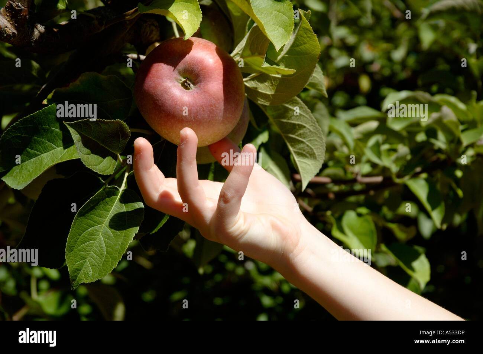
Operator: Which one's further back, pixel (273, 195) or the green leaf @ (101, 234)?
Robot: pixel (273, 195)
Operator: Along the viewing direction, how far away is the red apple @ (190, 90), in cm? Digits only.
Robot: 39.5
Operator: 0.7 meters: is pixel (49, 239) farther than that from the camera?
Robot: no
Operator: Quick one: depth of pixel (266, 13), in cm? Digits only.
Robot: 37.8
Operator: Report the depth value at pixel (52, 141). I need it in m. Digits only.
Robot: 0.383
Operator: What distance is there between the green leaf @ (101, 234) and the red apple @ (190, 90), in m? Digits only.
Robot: 0.112
